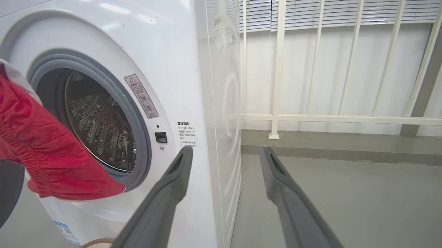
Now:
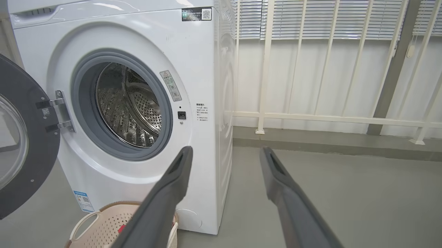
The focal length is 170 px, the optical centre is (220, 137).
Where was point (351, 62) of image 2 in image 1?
[381, 52]
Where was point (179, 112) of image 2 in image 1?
[157, 133]
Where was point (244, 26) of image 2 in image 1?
[252, 17]
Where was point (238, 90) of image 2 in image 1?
[247, 90]
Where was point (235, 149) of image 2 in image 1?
[244, 159]
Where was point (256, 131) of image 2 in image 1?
[269, 136]
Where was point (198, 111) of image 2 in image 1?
[182, 133]
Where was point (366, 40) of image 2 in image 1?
[401, 25]
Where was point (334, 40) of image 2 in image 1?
[361, 27]
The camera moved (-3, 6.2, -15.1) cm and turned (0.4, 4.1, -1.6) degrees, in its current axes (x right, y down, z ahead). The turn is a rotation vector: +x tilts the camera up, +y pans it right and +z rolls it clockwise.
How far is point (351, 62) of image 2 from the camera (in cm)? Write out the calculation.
Same point in image 1: (381, 52)
Lens distortion: too large to triangulate
Estimated depth: about 120.8 cm
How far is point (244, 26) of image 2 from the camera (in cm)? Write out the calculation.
Same point in image 1: (252, 17)
Lens distortion: small
Without the rotation = (252, 17) rotated by (-0.4, -4.1, 1.6) degrees = (243, 21)
Disparity in y = 21 - 26 = -5 px, too small to triangulate
Estimated depth: about 124.1 cm
